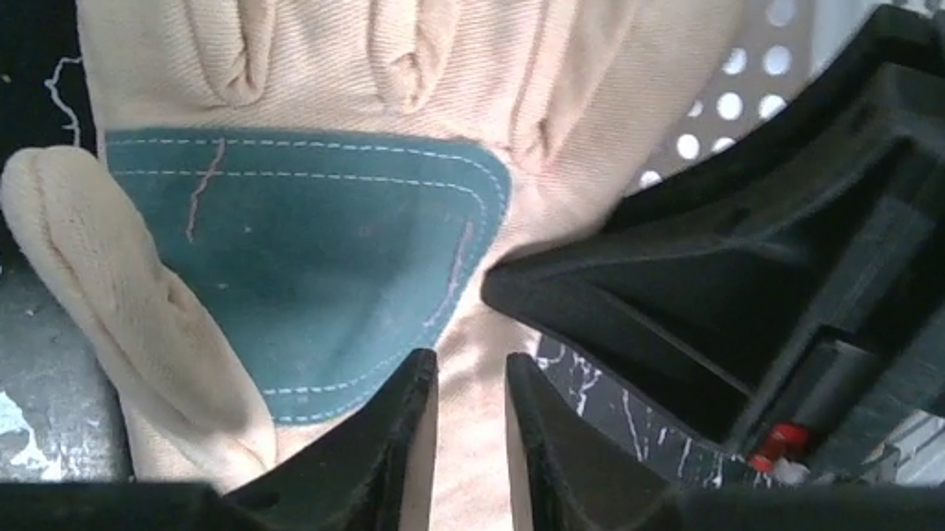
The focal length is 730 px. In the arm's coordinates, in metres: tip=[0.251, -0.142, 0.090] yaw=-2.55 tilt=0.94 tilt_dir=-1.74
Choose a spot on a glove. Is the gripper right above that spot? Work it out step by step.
Glove: at (367, 83)
Spot straight below the gripper: (382, 331)
Error right in the picture ≈ -0.003 m
Error up in the picture ≈ 0.057 m
Picture right, in the arm's axes = (cos(yaw), sin(yaw)) = (cos(-2.55), sin(-2.55)) = (-0.830, -0.558)
Picture up, in the arm's axes = (-sin(yaw), cos(yaw)) = (0.558, -0.830)
Move = error right × picture right + error up × picture up = -0.003 × (-0.830, -0.558) + 0.057 × (0.558, -0.830) = (0.034, -0.046) m
New position = tip + move = (0.251, -0.142) + (0.034, -0.046) = (0.285, -0.188) m
Distance to move = √(0.034² + (-0.046)²) = 0.057 m
Lined up (within 0.02 m)? 0.057 ≥ 0.02, so no
